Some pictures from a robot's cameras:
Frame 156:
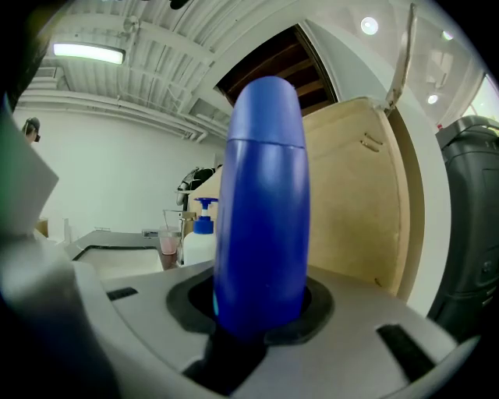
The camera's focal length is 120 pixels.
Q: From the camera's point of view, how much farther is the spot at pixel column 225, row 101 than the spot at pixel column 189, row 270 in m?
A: 1.48
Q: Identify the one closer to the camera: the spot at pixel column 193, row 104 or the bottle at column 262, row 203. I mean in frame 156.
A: bottle at column 262, row 203
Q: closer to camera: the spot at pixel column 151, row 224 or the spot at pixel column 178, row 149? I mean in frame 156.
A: spot at pixel column 151, row 224
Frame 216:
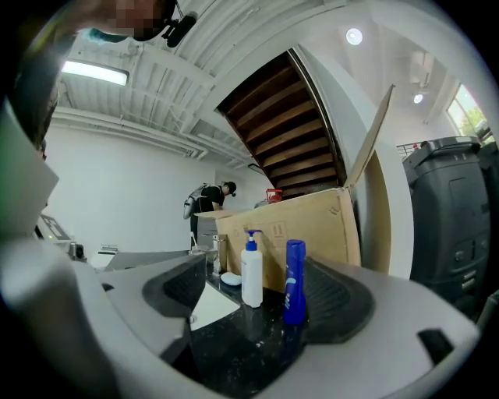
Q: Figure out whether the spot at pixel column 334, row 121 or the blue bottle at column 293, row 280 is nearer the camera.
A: blue bottle at column 293, row 280
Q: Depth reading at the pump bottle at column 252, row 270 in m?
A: 0.25
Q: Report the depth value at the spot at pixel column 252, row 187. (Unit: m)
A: 3.75
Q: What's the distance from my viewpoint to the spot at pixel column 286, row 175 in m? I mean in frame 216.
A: 2.28
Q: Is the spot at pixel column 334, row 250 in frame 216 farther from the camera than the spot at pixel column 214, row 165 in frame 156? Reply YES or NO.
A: NO
